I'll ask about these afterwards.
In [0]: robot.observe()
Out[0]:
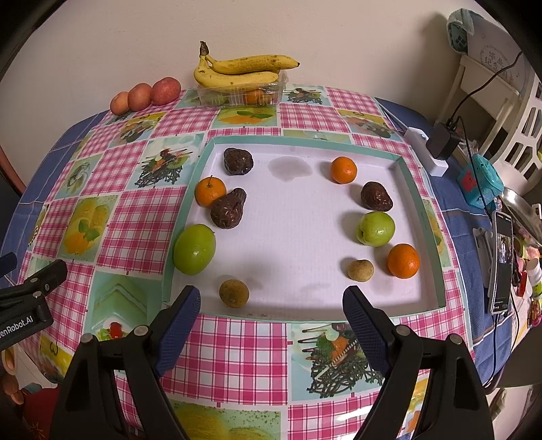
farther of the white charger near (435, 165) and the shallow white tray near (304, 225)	white charger
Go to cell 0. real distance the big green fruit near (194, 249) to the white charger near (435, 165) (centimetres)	40
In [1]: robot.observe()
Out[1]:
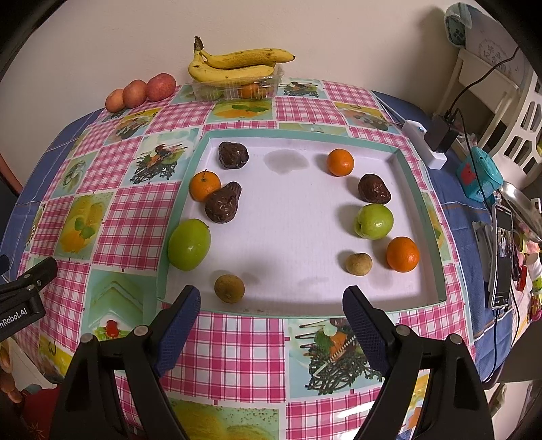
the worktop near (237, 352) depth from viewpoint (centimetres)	16
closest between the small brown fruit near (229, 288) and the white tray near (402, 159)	small brown fruit
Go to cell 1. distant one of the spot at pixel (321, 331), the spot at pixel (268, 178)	spot at pixel (268, 178)
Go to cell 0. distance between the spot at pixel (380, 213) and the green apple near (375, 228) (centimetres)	2
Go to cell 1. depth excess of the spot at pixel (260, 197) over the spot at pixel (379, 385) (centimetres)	10
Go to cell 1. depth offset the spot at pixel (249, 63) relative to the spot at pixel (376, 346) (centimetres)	25
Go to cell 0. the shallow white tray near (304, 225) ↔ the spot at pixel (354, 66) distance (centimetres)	48
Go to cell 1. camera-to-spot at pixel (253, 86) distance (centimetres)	32
